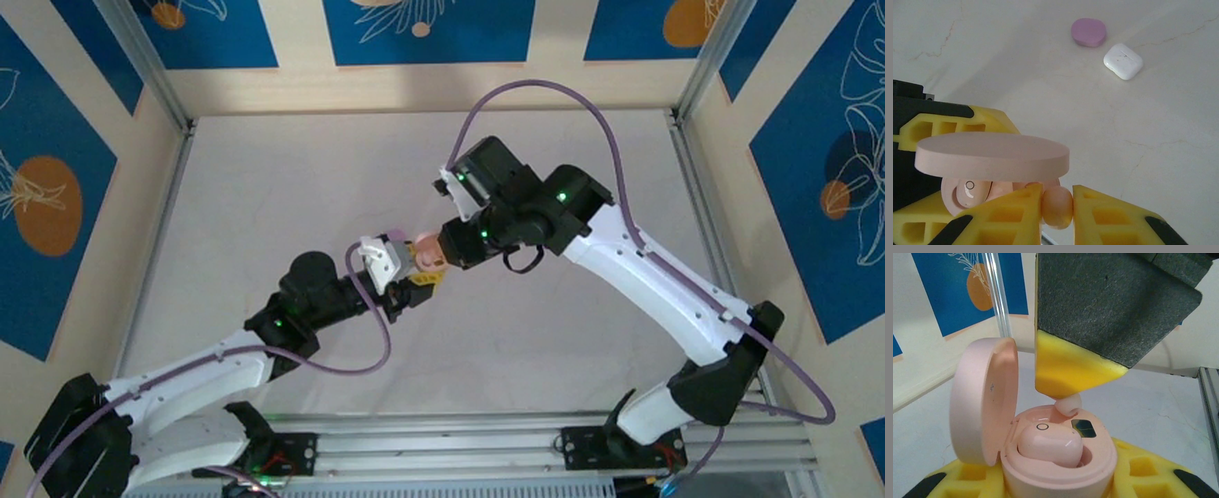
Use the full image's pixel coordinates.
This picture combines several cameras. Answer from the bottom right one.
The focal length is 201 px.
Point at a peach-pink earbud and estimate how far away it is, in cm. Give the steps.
Location: (1067, 404)
Edge pixels: (1057, 410), (1081, 402)
Size in pixels = sqrt((1081 - 1057)^2 + (410 - 402)^2) = 25 px
Actual size ≈ 1.1 cm
Distance from the camera = focal length * actual size / size in pixels = 201 * 1.1 / 25 = 8.8 cm
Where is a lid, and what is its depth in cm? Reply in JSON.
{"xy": [981, 400], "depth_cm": 4.8}
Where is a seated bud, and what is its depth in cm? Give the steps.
Location: (1048, 444)
Edge pixels: (1019, 435), (1082, 450)
Size in pixels = sqrt((1082 - 1019)^2 + (450 - 435)^2) = 65 px
Actual size ≈ 2.0 cm
Distance from the camera = focal length * actual size / size in pixels = 201 * 2.0 / 65 = 6.2 cm
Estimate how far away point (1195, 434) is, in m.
0.39
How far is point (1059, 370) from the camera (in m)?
0.07
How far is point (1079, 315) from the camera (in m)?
0.06
